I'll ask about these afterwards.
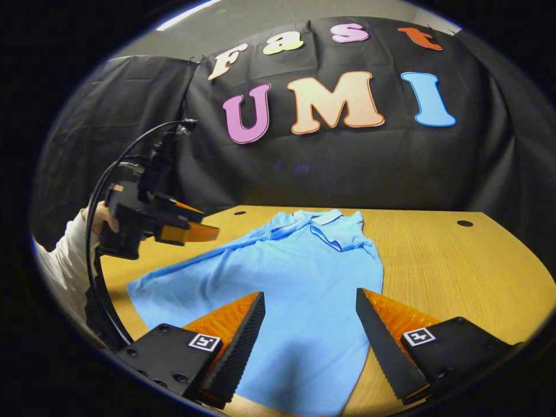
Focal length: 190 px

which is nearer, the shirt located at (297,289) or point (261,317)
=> That's point (261,317).
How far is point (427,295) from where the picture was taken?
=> The depth is 18.1 cm.
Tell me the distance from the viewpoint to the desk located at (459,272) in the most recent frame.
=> The depth is 19.1 cm.
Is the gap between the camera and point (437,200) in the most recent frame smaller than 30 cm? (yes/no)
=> no
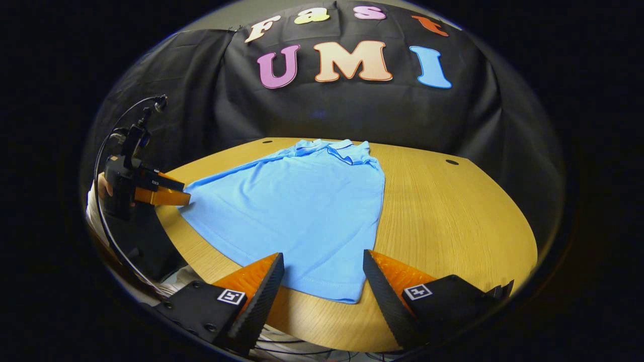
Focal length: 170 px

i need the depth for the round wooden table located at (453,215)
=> I'd say 21.6 cm.
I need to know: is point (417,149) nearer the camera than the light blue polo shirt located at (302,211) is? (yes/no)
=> no
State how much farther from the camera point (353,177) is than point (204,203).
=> 9.9 cm, approximately.
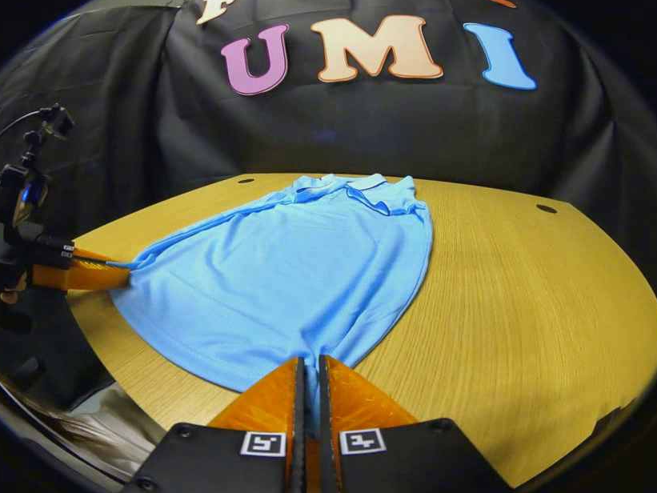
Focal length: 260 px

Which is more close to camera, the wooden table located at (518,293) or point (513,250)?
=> The wooden table located at (518,293), I think.
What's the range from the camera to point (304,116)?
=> Somewhere near 70.4 cm.
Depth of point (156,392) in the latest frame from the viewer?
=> 12.5 cm.
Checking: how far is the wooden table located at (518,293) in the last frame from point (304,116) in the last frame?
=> Best guess: 76.2 cm.
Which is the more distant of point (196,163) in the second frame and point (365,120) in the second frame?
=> The farther one is point (365,120) in the second frame.
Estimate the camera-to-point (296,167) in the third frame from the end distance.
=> Its depth is about 73.4 cm.
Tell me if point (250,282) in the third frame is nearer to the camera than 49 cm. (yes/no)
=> yes
